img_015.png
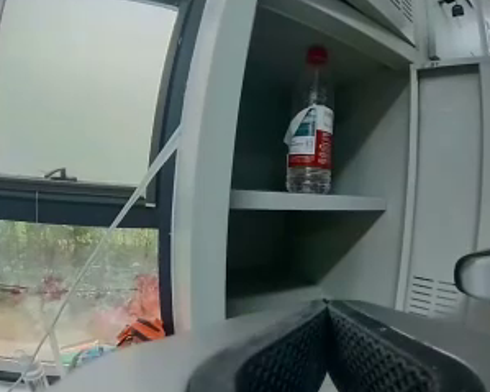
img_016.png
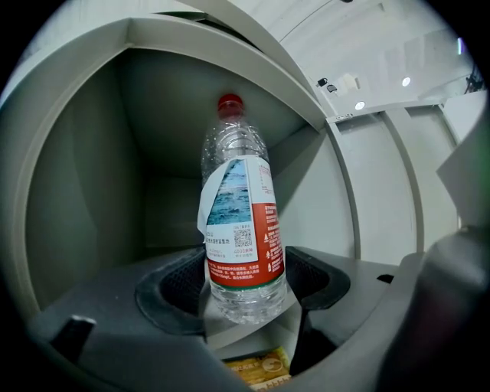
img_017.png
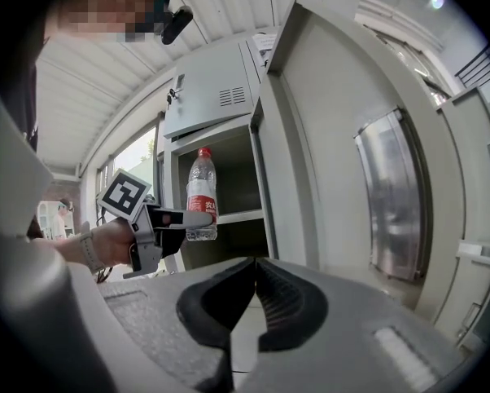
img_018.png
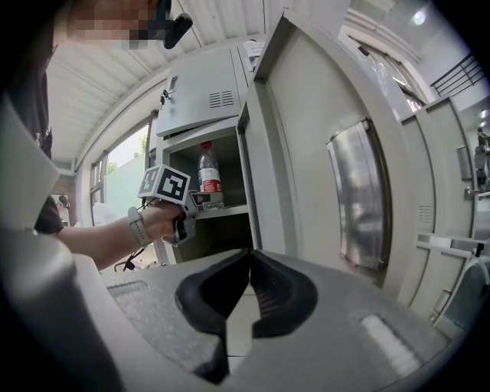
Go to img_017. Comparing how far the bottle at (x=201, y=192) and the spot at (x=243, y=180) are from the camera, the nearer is the bottle at (x=201, y=192).
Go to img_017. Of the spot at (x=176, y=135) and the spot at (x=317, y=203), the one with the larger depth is the spot at (x=176, y=135).
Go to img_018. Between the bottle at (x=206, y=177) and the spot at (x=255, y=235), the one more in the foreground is the spot at (x=255, y=235).
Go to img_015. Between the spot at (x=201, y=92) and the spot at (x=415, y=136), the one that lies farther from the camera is the spot at (x=415, y=136).
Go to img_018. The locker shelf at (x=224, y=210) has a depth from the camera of 0.32 m.
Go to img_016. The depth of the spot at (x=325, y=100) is 0.18 m.
